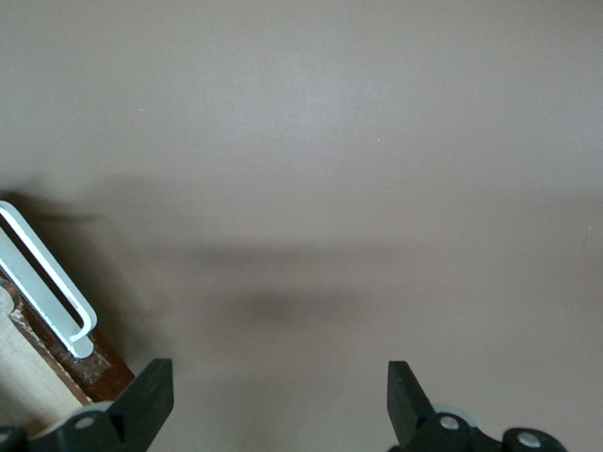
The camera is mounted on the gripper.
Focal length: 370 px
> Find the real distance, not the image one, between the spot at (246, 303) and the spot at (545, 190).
48.9 centimeters
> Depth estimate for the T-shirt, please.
The camera can't see the T-shirt from here.
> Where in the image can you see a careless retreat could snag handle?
(47, 277)
